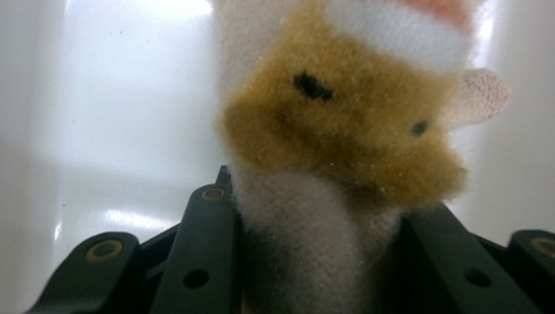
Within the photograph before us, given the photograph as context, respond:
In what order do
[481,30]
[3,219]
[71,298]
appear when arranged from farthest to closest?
1. [481,30]
2. [3,219]
3. [71,298]

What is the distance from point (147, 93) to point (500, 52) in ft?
0.554

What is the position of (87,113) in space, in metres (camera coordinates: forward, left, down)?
(0.104, 0.070, -0.016)

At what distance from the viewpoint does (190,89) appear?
0.366 feet

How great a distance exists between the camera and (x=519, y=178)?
0.153 meters

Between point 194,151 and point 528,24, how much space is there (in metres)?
0.177

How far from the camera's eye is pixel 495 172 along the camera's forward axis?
14.9 centimetres

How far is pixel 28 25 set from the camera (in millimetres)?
97

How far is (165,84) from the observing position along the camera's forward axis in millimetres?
109

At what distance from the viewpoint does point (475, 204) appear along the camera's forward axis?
148mm

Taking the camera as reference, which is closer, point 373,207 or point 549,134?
point 373,207

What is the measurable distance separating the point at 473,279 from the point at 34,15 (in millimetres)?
147

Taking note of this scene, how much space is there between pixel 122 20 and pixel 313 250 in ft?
0.344

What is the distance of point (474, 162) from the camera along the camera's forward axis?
0.145 m

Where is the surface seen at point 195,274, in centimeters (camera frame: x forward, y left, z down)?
(5.4, 1.6, 2.2)

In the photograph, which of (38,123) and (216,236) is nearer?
(216,236)

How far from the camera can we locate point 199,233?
64 mm
